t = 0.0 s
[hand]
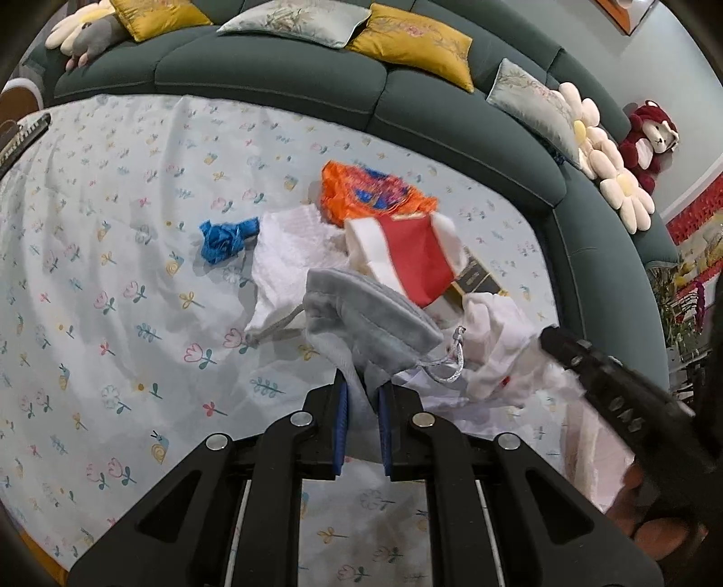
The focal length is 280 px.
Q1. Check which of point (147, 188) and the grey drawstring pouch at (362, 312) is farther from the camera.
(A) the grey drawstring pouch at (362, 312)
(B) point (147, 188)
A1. (B) point (147, 188)

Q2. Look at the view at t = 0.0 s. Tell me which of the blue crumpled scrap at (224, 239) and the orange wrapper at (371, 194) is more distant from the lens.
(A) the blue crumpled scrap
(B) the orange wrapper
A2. (B) the orange wrapper

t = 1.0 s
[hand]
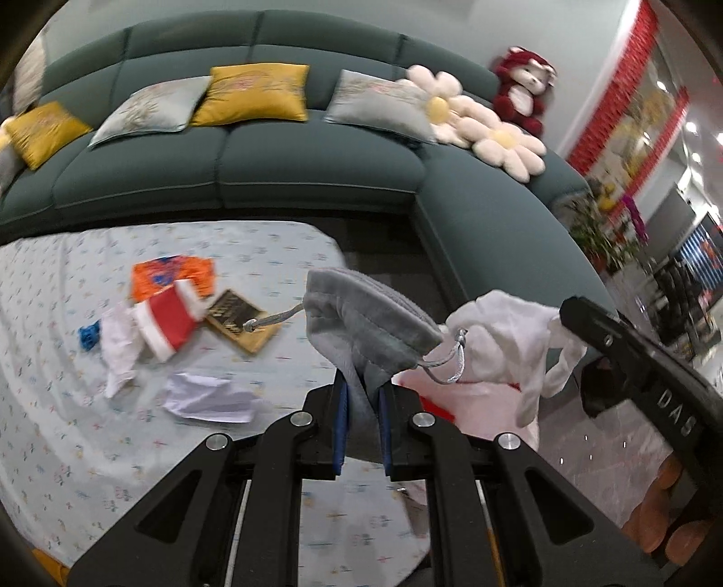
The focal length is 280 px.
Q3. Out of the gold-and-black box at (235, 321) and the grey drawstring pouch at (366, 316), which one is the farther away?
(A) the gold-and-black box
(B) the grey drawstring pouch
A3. (A) the gold-and-black box

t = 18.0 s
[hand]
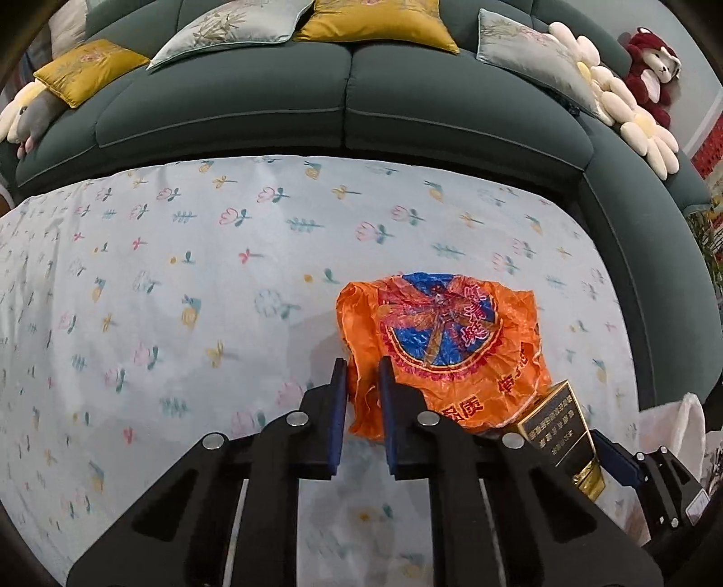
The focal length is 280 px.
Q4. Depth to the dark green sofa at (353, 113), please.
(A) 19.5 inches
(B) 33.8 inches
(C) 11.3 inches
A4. (A) 19.5 inches

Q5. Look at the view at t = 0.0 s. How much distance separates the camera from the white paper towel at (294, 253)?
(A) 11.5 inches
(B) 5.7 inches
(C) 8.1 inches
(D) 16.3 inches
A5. (C) 8.1 inches

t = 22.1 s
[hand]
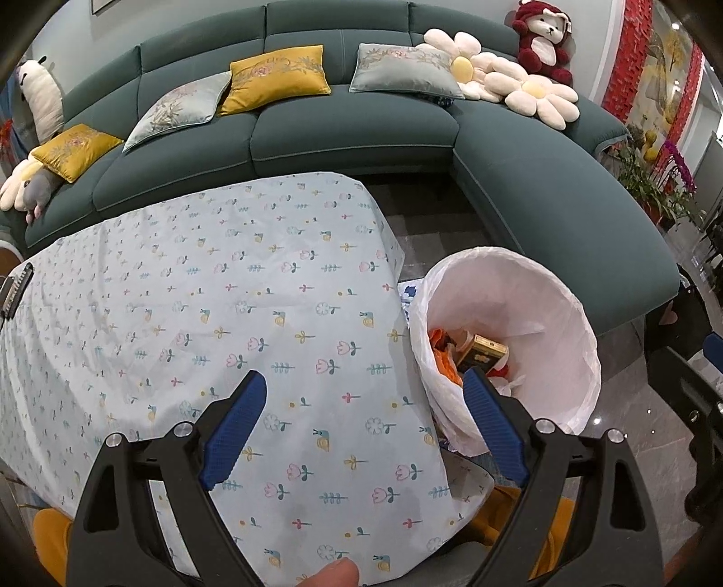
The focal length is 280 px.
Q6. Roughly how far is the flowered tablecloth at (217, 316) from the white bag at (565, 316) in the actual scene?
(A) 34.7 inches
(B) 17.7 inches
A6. (B) 17.7 inches

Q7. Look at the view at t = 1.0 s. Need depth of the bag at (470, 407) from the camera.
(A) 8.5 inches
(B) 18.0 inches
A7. (B) 18.0 inches

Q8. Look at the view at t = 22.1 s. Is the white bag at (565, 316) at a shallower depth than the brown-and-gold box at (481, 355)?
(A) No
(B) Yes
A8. (B) Yes

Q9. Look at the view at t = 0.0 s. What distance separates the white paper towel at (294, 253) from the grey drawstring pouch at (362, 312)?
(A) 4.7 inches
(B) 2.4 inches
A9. (A) 4.7 inches

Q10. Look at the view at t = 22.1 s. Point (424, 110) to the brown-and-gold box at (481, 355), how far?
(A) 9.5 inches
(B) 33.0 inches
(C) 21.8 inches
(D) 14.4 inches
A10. (B) 33.0 inches

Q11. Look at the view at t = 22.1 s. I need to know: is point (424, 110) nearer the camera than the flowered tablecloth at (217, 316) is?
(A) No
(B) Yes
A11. (A) No

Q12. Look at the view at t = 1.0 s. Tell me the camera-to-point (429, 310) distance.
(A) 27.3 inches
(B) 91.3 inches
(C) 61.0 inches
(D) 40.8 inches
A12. (D) 40.8 inches

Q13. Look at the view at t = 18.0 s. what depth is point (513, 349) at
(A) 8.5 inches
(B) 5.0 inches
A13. (B) 5.0 inches

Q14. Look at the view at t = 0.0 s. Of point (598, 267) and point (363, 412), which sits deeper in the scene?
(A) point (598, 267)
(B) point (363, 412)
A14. (A) point (598, 267)

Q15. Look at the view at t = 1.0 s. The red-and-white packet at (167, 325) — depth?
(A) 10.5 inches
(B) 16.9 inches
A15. (A) 10.5 inches

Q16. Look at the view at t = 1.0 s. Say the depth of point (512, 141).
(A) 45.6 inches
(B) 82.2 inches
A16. (A) 45.6 inches

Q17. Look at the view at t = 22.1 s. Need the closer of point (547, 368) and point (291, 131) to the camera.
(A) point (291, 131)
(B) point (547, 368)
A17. (B) point (547, 368)

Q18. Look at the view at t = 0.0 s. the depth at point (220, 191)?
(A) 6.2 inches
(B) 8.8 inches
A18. (B) 8.8 inches

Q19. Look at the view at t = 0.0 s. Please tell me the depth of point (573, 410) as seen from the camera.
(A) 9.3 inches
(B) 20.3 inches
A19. (A) 9.3 inches

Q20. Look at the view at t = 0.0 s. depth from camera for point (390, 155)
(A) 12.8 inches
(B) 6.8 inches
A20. (A) 12.8 inches

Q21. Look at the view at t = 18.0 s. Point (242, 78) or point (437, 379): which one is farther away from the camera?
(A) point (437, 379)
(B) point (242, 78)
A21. (B) point (242, 78)

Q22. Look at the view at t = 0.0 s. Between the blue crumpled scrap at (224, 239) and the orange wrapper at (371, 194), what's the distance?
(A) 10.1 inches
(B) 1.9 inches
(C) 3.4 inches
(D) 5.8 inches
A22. (D) 5.8 inches

